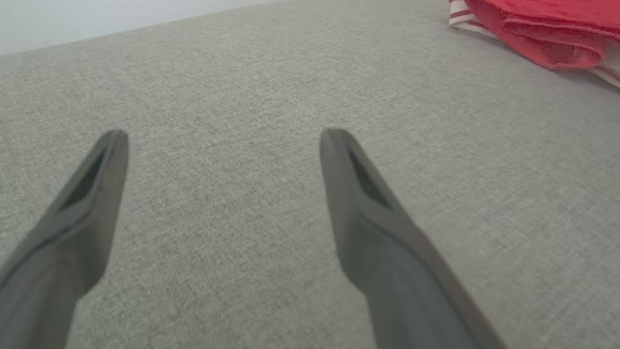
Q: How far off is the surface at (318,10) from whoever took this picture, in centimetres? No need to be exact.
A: 39 centimetres
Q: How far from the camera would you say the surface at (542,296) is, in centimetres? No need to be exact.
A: 18 centimetres
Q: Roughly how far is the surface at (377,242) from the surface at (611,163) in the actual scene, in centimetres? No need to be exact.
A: 21 centimetres
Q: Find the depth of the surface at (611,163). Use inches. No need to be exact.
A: 10 inches
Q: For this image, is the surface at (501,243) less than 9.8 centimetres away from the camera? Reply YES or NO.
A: NO
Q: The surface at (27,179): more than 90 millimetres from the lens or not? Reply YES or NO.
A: YES
